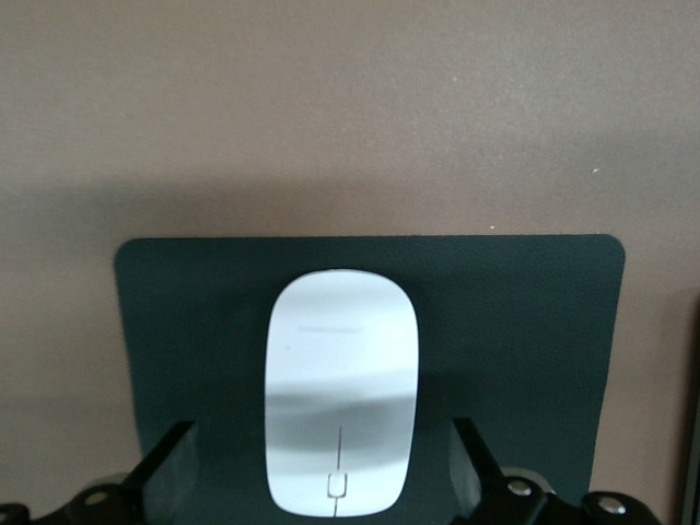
Give me the range from the camera to the white mouse at (342, 405). Tell me briefly. Depth: 16.7 cm.
Is the surface at (592, 47) nearer to the camera than the surface at (661, 475), or the other way round? Tell me briefly. The surface at (592, 47), by the look of it.
Report the depth value at the surface at (523, 78). Tell me briefly. Close to 15.9 cm.
what is distance of the surface at (363, 79) to the camera
Answer in a sentence. I'd say 15.6 cm.
What's farther from the viewpoint: the surface at (191, 37) or the surface at (668, 418)? Answer in a sentence. The surface at (668, 418) is the more distant one.
What's the z-distance of the surface at (41, 327) from the camera? Answer in a sentence. That's 17.2 cm.
Quick check: how far is the surface at (661, 475) from the white mouse at (342, 405)? Answer in a sentence. It's about 16.7 cm.
